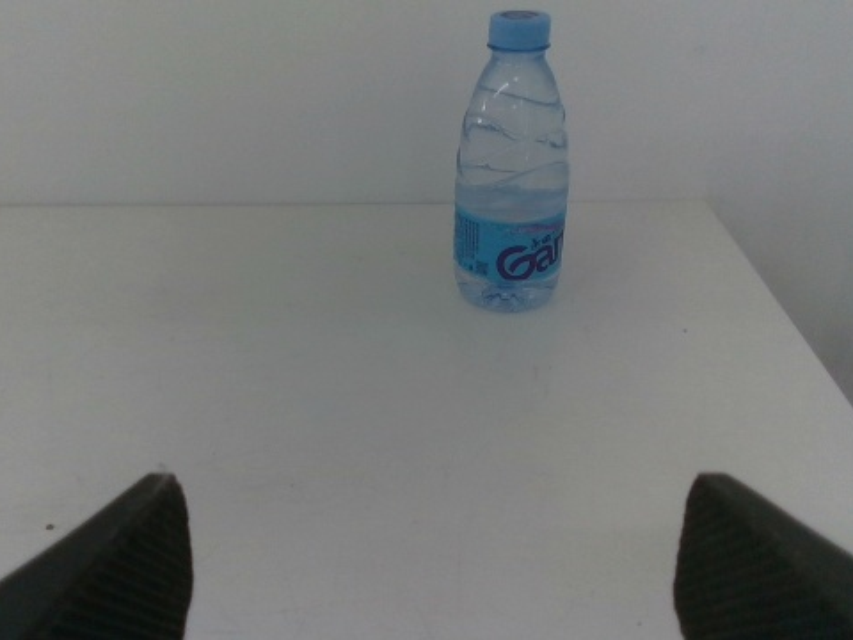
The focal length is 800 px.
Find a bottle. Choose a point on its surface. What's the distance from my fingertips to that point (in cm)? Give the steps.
Where the fingertips would meet: pixel (430, 540), depth ~ 11.9 cm
Bottle: pixel (512, 169), depth ~ 43.9 cm
Ahead = object depth - fingertip depth = 43.9 - 11.9 = 32.0 cm
Right of the fingertips ~ 6.4 cm
Down from the fingertips ~ -11.6 cm
Total distance = sqrt(ahead**2 + right**2 + down**2) = sqrt(32.0**2 + 6.4**2 + (-11.6)**2) = 34.6 cm
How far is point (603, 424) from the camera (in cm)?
39.0
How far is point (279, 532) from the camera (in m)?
0.333
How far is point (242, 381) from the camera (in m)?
0.428
